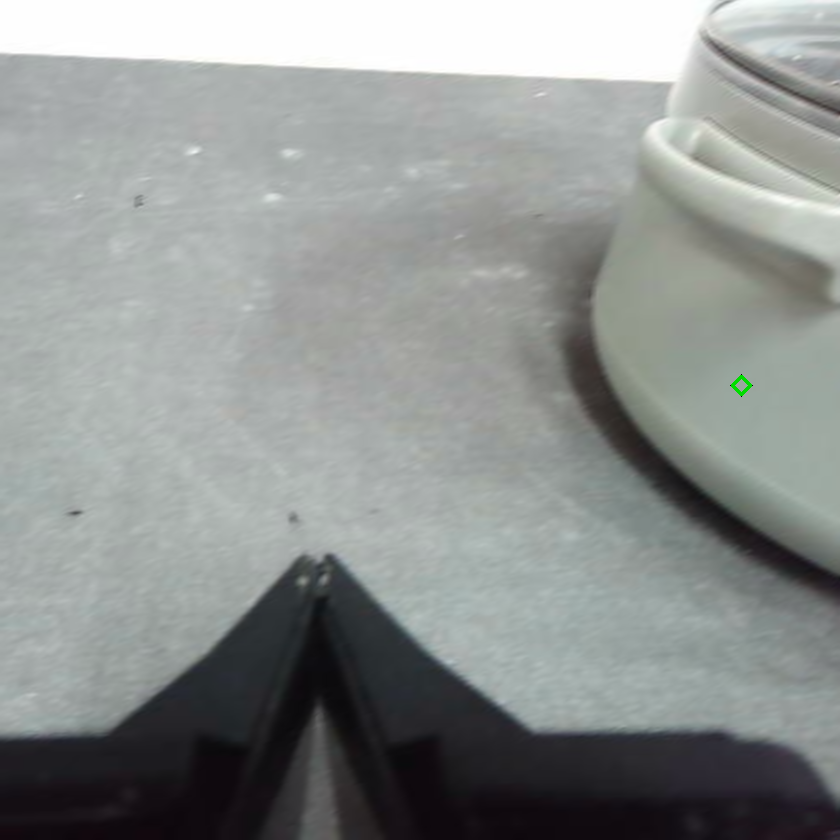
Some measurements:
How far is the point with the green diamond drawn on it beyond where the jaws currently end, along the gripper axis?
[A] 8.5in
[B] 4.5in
[B] 4.5in
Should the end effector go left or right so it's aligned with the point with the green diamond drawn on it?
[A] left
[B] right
[B] right
